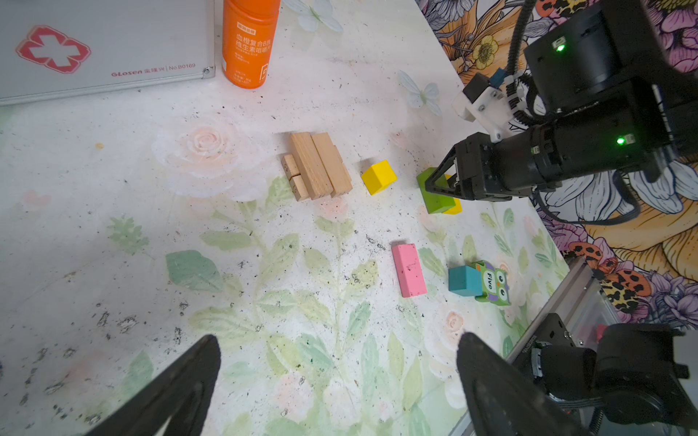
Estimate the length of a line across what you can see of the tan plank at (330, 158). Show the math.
Physical span ≈ 7.7 cm
Edge pixels: (322, 133), (343, 193)
Apparent span = √((343 − 322)² + (193 − 133)²) = 64 px
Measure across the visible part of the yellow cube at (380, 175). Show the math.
Physical span ≈ 4.0 cm
Edge pixels: (365, 185), (391, 169)
Apparent span = √((391 − 365)² + (185 − 169)²) = 31 px
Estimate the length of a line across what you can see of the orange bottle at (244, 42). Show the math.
Physical span ≈ 5.2 cm
Edge pixels: (222, 42), (271, 44)
Apparent span = √((271 − 222)² + (44 − 42)²) = 49 px
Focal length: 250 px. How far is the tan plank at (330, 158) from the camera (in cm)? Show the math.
Distance = focal length × physical span ÷ apparent span = 250 × 7.7 ÷ 64 = 30.1 cm
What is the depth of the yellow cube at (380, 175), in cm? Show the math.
Distance = focal length × physical span ÷ apparent span = 250 × 4.0 ÷ 31 = 32.3 cm
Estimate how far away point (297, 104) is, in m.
0.339
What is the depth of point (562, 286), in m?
0.466
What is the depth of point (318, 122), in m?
0.344
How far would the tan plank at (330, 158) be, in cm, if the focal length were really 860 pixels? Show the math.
Distance = focal length × physical span ÷ apparent span = 860 × 7.7 ÷ 64 = 103.5 cm
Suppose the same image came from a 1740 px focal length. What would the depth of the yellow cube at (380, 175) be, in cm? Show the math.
Distance = focal length × physical span ÷ apparent span = 1740 × 4.0 ÷ 31 = 224.5 cm
